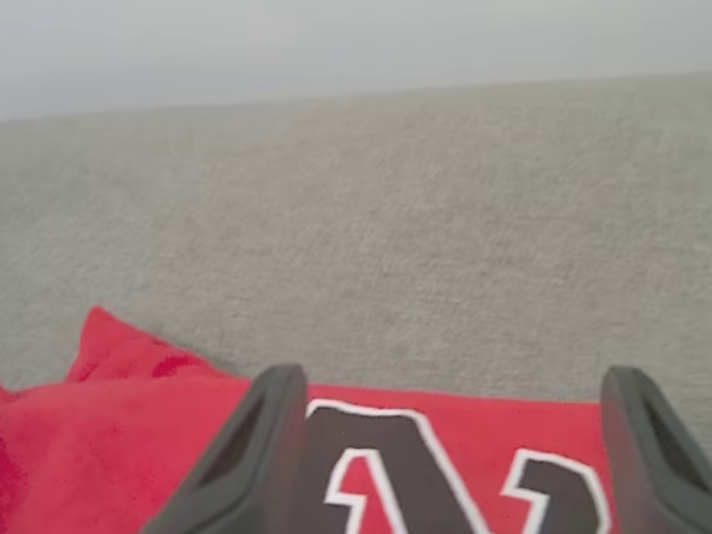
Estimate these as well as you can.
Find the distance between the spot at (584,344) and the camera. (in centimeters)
22.3 cm

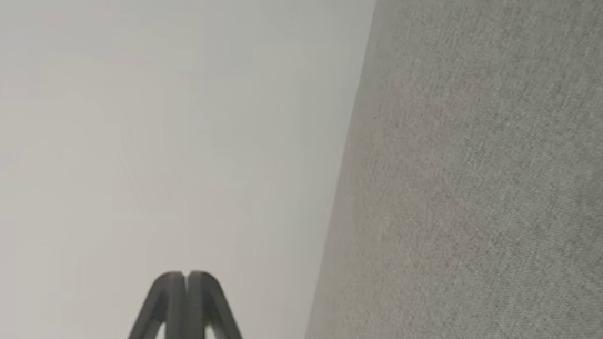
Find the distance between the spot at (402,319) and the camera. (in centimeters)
29.8 cm

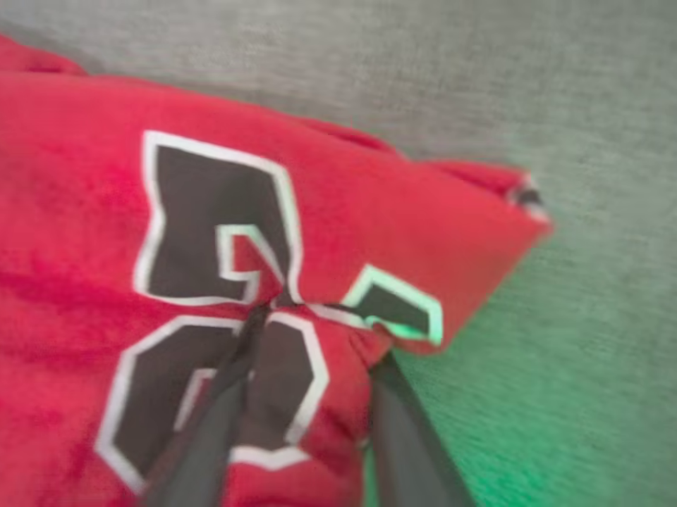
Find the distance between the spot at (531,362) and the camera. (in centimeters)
8.2 cm

